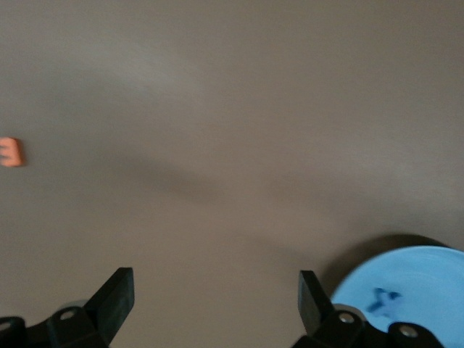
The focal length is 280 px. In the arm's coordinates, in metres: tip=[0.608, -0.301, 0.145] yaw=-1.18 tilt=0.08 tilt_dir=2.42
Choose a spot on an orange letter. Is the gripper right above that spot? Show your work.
Orange letter: pixel (10, 148)
Spot straight below the gripper: (234, 216)
Error right in the picture: about -0.253 m
Error up in the picture: about 0.081 m
Picture right, in the arm's axes = (cos(yaw), sin(yaw)) = (cos(-1.18), sin(-1.18)) = (0.381, -0.925)
Picture up, in the arm's axes = (-sin(yaw), cos(yaw)) = (0.925, 0.381)
Move = error right * picture right + error up * picture up = -0.253 * (0.381, -0.925) + 0.081 * (0.925, 0.381) = (-0.021, 0.265) m
Target = tip + move = (0.608, -0.301) + (-0.021, 0.265) = (0.587, -0.036) m
Length of the move = sqrt((-0.021)^2 + 0.265^2) = 0.266 m
Lined up (within 0.02 m)? 0.266 >= 0.02, so no
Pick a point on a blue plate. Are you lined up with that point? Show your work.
Blue plate: pixel (413, 284)
Spot straight below the gripper: (234, 216)
Error right in the picture: about 0.192 m
Error up in the picture: about -0.075 m
Picture right, in the arm's axes = (cos(yaw), sin(yaw)) = (cos(-1.18), sin(-1.18)) = (0.381, -0.925)
Picture up, in the arm's axes = (-sin(yaw), cos(yaw)) = (0.925, 0.381)
Move = error right * picture right + error up * picture up = 0.192 * (0.381, -0.925) + (-0.075) * (0.925, 0.381) = (0.004, -0.206) m
Target = tip + move = (0.608, -0.301) + (0.004, -0.206) = (0.612, -0.507) m
Length of the move = sqrt(0.004^2 + (-0.206)^2) = 0.206 m
Lined up (within 0.02 m)? 0.206 >= 0.02, so no
